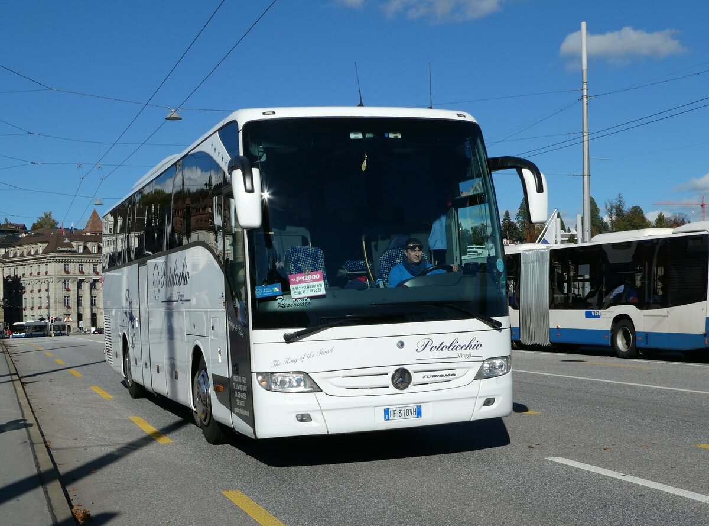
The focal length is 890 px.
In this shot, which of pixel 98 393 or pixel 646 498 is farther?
pixel 98 393

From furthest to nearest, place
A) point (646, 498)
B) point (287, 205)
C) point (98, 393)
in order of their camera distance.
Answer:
point (98, 393) > point (287, 205) > point (646, 498)

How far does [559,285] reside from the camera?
2439 cm

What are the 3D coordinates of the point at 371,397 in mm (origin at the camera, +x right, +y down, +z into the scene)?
(147, 1140, 7535)

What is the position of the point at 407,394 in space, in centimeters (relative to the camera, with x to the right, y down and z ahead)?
(46, 112, 762)

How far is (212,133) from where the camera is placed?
29.4 ft

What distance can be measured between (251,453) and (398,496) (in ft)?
8.63

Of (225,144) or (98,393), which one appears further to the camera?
(98,393)

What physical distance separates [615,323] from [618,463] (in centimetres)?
1519

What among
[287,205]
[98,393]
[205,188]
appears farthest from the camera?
[98,393]

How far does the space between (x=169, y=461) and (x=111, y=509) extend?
193 centimetres

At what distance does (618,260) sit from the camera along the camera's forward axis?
21938 mm

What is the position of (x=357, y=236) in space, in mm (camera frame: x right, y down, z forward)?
(28, -225, 7711)

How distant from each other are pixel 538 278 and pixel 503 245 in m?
17.6

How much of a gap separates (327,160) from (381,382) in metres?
1.99

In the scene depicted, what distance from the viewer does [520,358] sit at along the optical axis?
2191 cm

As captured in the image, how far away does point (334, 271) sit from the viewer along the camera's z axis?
7535 millimetres

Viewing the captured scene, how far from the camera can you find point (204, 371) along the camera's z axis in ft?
31.1

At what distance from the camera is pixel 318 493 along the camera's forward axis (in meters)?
6.94

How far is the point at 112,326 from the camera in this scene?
16.4 metres

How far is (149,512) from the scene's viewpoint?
6.62 meters

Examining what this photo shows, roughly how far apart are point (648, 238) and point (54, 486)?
16.6 metres

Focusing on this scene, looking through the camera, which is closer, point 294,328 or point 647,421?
point 294,328
